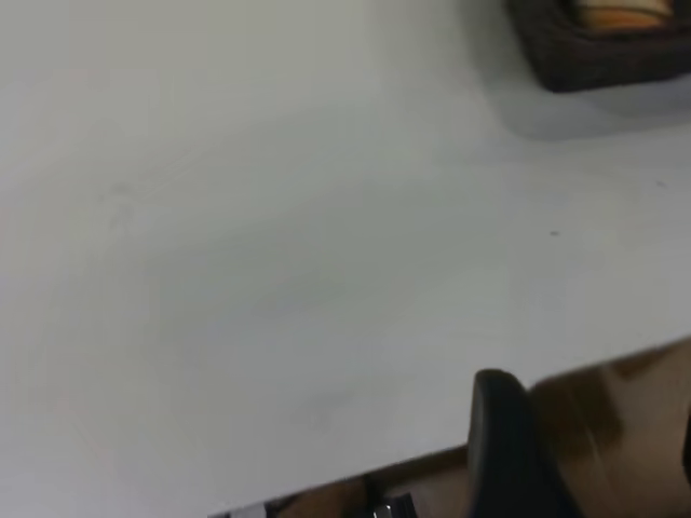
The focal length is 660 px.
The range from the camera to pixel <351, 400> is 0.409 m.
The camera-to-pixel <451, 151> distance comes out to 0.468 m.
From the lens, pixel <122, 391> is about 0.412 m away.
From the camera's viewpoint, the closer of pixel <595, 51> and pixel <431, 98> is pixel <595, 51>.
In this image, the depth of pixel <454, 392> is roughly 0.411 m.
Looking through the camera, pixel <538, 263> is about 0.439 m away.
